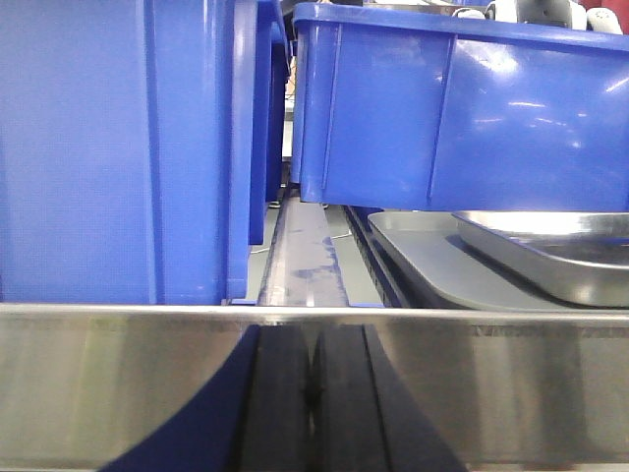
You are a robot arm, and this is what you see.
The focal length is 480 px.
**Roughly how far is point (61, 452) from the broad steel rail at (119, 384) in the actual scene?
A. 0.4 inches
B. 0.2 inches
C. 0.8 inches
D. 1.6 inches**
D. 1.6 inches

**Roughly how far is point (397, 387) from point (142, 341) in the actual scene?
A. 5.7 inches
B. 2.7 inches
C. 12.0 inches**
A. 5.7 inches

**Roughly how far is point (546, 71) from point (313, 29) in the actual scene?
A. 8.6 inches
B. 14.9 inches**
A. 8.6 inches

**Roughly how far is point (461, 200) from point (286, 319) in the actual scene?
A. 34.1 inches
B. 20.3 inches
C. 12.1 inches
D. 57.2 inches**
C. 12.1 inches

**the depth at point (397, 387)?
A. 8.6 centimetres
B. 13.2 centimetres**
A. 8.6 centimetres

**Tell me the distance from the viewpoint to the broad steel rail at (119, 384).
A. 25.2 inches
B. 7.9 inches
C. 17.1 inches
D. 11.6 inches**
B. 7.9 inches

